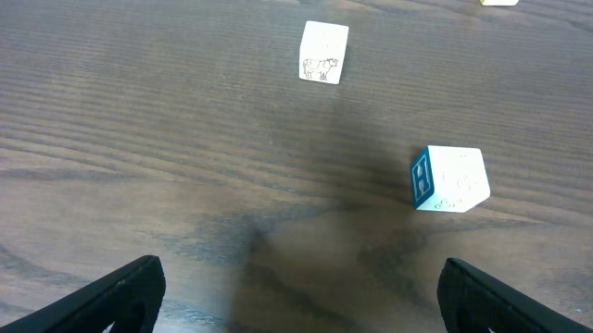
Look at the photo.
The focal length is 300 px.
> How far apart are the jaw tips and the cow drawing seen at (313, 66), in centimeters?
My estimate: 15.9 centimeters.
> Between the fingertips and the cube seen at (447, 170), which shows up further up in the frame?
The cube seen at (447, 170) is further up in the frame.
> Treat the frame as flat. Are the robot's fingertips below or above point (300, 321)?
In the frame, the robot's fingertips are above point (300, 321).
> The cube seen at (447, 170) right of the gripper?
Yes.
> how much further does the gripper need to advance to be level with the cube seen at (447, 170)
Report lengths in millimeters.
Estimated 77 millimeters.
